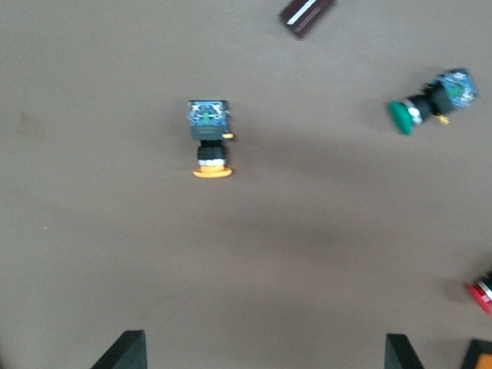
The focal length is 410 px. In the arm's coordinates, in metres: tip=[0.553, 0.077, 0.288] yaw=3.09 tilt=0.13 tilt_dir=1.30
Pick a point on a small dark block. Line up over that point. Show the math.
Small dark block: at (310, 3)
Where the gripper would land: (291, 182)
Offset right in the picture ≈ 0.022 m
Offset up in the picture ≈ 0.177 m
Picture right, in the arm's axes = (cos(yaw), sin(yaw)) = (cos(3.09), sin(3.09)) = (-0.999, 0.052)
Picture up, in the arm's axes = (-sin(yaw), cos(yaw)) = (-0.052, -0.999)
Move = offset right × picture right + offset up × picture up = 0.022 × (-0.999, 0.052) + 0.177 × (-0.052, -0.999) = (-0.031, -0.176) m
Target = tip + move = (0.553, 0.077) + (-0.031, -0.176) = (0.522, -0.099) m
Length of the move = √((-0.031)² + (-0.176)²) = 0.179 m
Already lined up (within 0.02 m)? 0.179 ≥ 0.02, so no
